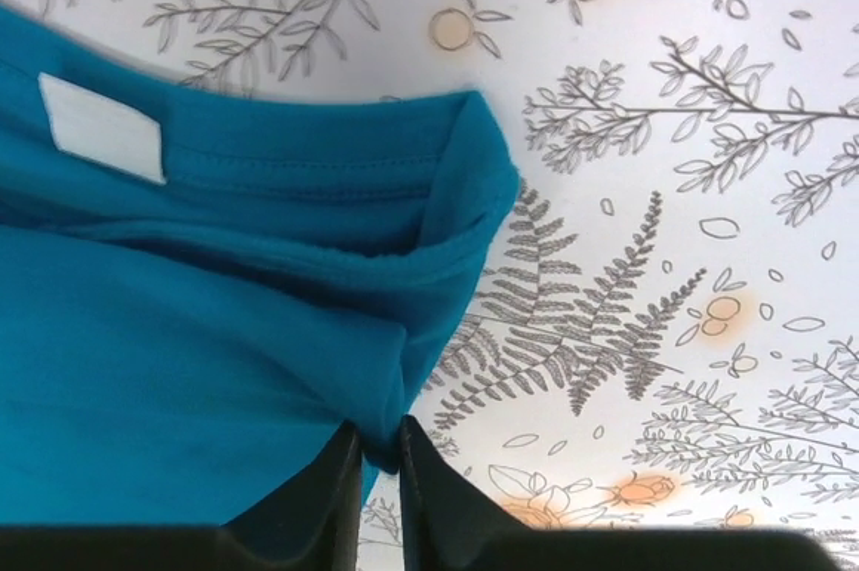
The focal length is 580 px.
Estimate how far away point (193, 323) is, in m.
0.150
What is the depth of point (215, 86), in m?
0.131
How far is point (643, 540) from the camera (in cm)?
3.3
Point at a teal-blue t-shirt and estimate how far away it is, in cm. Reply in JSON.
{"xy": [139, 352], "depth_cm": 15.4}
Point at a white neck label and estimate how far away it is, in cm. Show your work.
Location: (94, 127)
Edges: (46, 109), (161, 152)
Apparent span = √((161 − 46)² + (152 − 109)²) = 123 px
Real span ≈ 2.7 cm
Depth = focal length × real span / apparent span = 580 × 2.7 / 123 = 12.7 cm
